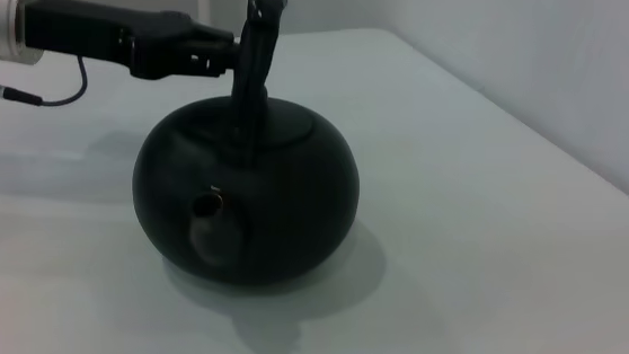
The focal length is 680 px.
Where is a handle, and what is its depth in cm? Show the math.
Position in the image: (257, 49)
Opposite edges: (236, 68), (267, 74)
Size in the image = sqrt((267 - 236)**2 + (74 - 68)**2) = 32 px
Physical size ~ 1.5 cm
Depth = focal length * physical size / size in the image = 680 * 1.5 / 32 = 31.9 cm
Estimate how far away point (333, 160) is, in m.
0.35
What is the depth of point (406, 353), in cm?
33.7
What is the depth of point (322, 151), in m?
0.35
